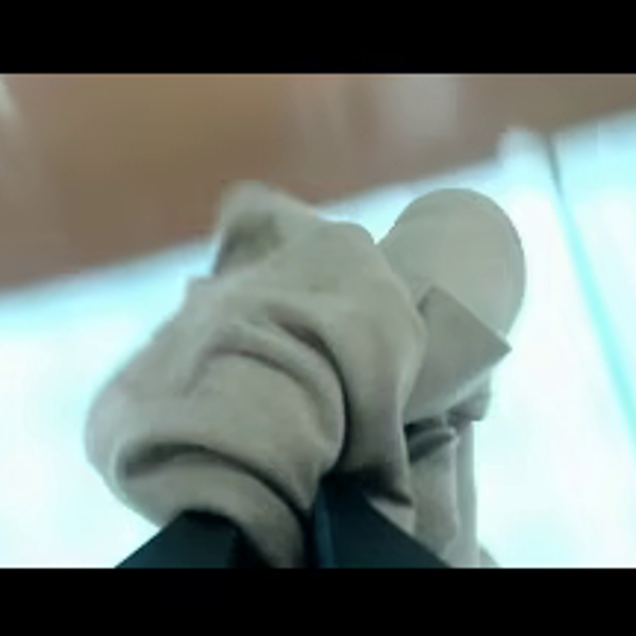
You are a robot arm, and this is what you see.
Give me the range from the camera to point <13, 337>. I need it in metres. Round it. Roughly 0.54 m from the viewpoint.
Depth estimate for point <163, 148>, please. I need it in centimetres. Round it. Roughly 61 cm.
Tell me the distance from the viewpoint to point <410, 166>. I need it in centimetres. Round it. Around 58 cm.
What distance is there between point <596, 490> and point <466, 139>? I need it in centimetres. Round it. I get 30 cm.
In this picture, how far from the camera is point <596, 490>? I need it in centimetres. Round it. Close to 46 cm.
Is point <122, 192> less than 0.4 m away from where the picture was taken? No.
